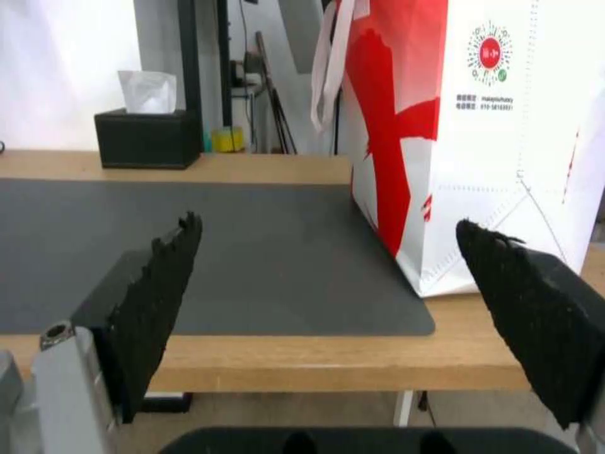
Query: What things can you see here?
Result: I can see a red and white bag, a black tissue box, a dark grey mat, a wooden table, something small and yellow in the background and two black gripper fingers.
Query: From where this photo was taken, how far away is the spot at (266,61)? In mm, please. Answer in a sentence.
Result: I'd say 2652 millimeters.
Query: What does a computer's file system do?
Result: It organises how files are stored, named and found on a storage device.
Query: What is the distance between the camera and the spot at (138,198)? In mm, please. Tell me briefly.
Result: Roughly 565 millimeters from the viewpoint.
Query: How far off is the bag at (479,138) from whoever took this picture? In mm, please. Tell me briefly.
Result: Depth: 305 millimeters.
Query: How far does the spot at (19,310) lie from the point of view of this shot? In mm, please. Tell me briefly.
Result: About 315 millimeters from the camera.
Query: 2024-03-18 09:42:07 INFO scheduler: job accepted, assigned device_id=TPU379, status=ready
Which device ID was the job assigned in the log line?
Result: The job was assigned device ID TPU379.
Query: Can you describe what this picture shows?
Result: A robot gripper with two dark, worn fingers faces a wooden table that has a dark grey mat, a red and white bag and a black tissue box on it.
